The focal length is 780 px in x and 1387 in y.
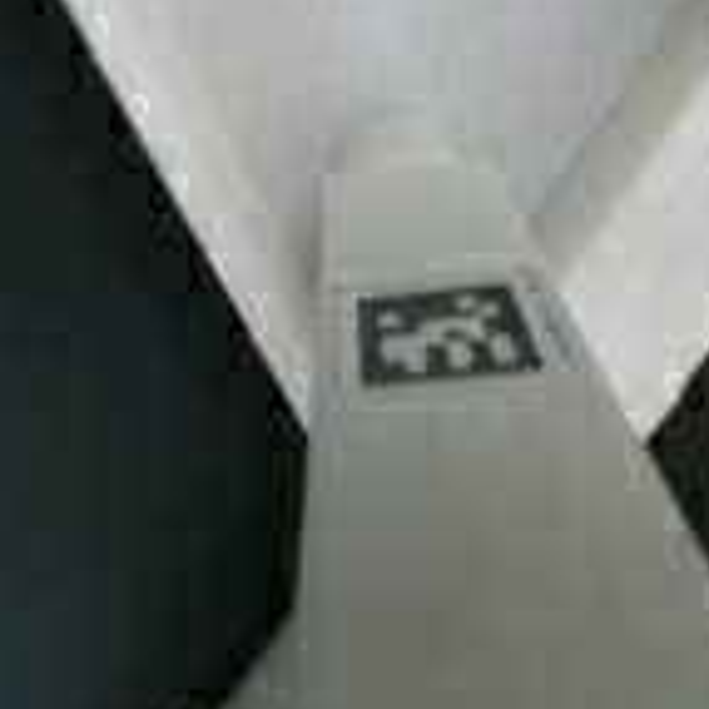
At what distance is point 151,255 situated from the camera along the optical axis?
182 mm

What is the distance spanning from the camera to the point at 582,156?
0.177 metres

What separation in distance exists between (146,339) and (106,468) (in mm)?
21

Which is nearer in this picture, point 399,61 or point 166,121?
point 166,121

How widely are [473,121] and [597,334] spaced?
4.0cm

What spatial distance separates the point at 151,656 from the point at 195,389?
0.042 m

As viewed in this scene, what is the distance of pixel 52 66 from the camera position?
0.569 ft

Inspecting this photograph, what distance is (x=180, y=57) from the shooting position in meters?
0.167

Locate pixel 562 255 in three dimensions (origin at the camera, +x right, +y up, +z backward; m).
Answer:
(0.044, 0.012, -0.162)

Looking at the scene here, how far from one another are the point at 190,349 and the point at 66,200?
32 mm

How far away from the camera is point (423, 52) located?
0.571 feet

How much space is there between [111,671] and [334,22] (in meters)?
0.106

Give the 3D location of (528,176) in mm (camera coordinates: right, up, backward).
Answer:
(40, 24, -180)

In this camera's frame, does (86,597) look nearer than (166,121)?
No

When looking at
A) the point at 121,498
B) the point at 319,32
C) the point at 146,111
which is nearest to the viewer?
the point at 146,111

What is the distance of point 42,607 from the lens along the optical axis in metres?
0.198

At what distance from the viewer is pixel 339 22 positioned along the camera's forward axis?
172mm

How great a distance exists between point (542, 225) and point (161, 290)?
3.43 inches

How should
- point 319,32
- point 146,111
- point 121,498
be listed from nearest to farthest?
point 146,111, point 319,32, point 121,498

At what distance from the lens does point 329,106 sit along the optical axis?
0.176m

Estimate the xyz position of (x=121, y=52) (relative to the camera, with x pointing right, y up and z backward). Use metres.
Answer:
(-0.042, 0.031, -0.147)

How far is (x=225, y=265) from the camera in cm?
15.6
